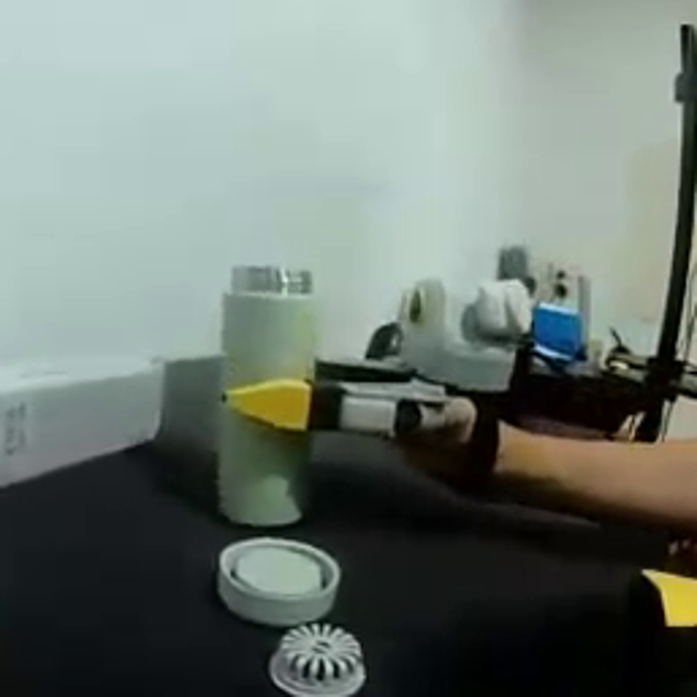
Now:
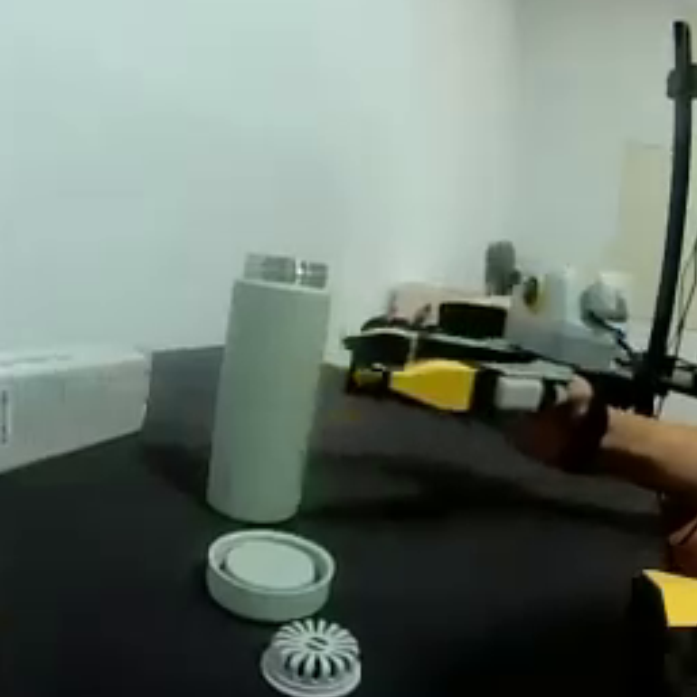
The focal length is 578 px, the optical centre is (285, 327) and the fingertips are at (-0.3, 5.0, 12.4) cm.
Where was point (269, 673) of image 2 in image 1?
[276, 676]
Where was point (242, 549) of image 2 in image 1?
[252, 556]
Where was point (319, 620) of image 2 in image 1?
[324, 625]
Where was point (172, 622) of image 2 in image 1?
[181, 626]
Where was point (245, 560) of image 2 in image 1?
[254, 566]
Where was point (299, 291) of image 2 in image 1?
[286, 300]
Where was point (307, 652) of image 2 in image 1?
[312, 655]
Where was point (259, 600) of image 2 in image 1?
[267, 605]
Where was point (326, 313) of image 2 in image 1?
[314, 321]
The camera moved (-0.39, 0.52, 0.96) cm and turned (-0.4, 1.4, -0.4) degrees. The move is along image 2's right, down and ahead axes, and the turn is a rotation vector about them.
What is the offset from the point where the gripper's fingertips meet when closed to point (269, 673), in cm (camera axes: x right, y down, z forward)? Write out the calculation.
Same point in image 1: (276, 676)
Lens distortion: too large to triangulate
Depth by eye ≈ 20.2 cm
Right of the camera ≈ -0.6 cm
Down from the camera ≈ 13.9 cm
Offset = (right, down, depth) − fingertips = (-0.6, 13.9, 20.2) − (-0.3, 5.0, 12.4) = (-0.3, 8.9, 7.8) cm
Is that point where the fingertips would close? no
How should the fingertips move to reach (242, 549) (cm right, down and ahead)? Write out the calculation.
Same point in image 1: (252, 556)
Lens distortion: small
Without the rotation = (252, 556) rotated by (0.4, -1.4, 0.4) degrees = (236, 551)
Parallax in x = 236 − 242 = -6 px, too small to triangulate
Depth by eye ≈ 27.8 cm
Right of the camera ≈ -2.2 cm
Down from the camera ≈ 11.2 cm
Offset = (right, down, depth) − fingertips = (-2.2, 11.2, 27.8) − (-0.3, 5.0, 12.4) = (-1.9, 6.2, 15.4) cm
Is that point where the fingertips would close? no
